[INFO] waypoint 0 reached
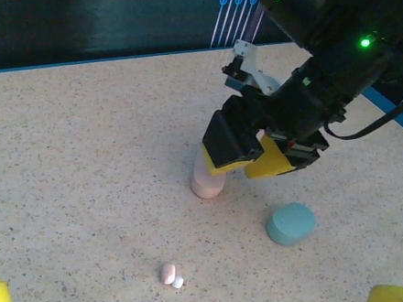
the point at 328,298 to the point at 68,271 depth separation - 5 cm
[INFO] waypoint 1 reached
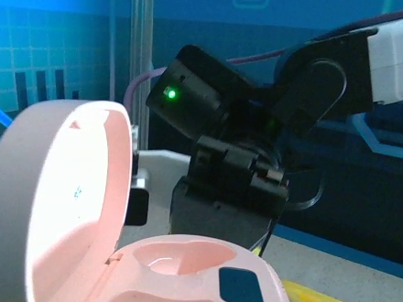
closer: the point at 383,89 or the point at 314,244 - The point at 383,89
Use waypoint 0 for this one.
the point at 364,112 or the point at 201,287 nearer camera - The point at 201,287
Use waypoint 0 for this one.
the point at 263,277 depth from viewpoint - 37 cm
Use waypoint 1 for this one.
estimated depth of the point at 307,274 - 62 cm
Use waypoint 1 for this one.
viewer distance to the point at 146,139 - 92 cm
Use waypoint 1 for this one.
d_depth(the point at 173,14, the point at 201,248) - 72 cm
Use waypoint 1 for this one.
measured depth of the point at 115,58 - 82 cm
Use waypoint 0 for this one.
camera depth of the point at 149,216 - 39 cm
